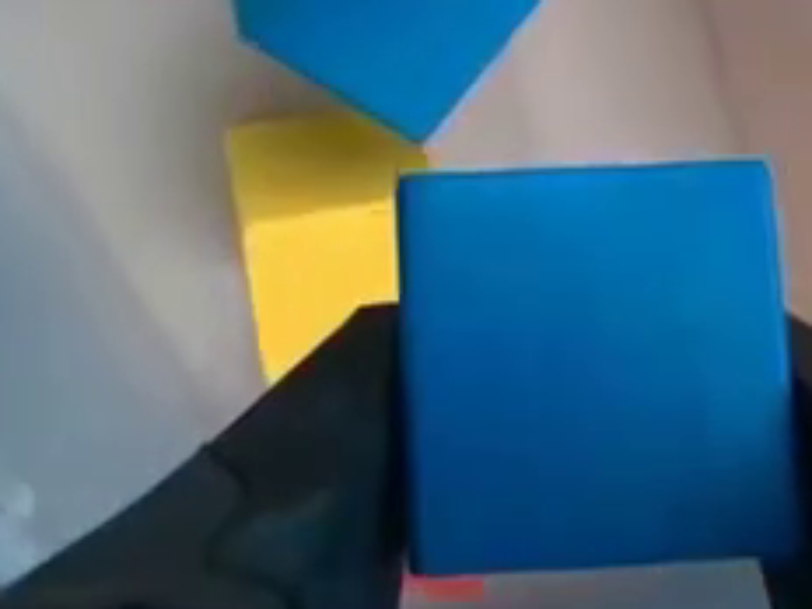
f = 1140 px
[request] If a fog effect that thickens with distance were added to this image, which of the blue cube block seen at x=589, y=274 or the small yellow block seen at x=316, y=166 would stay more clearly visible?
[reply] the blue cube block
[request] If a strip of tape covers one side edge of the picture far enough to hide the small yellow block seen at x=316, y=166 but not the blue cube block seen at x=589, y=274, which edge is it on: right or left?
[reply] left
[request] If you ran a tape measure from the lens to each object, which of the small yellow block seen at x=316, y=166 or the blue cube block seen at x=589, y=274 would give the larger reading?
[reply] the small yellow block
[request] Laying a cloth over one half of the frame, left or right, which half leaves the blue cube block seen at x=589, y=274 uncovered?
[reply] left
